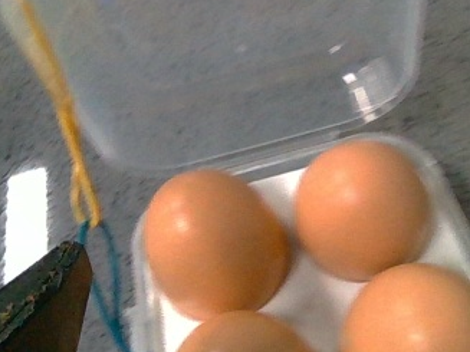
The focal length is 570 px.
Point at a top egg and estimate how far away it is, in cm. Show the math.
Pixel: (361, 196)
Edge pixels: (299, 235), (422, 182)
Size in pixels = sqrt((422 - 299)^2 + (235 - 182)^2) = 134 px
Real size: about 3.9 cm
Distance from the camera = focal length * real size / size in pixels = 570 * 3.9 / 134 = 16.6 cm
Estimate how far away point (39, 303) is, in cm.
8.1
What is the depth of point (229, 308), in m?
0.162
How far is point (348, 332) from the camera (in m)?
0.143
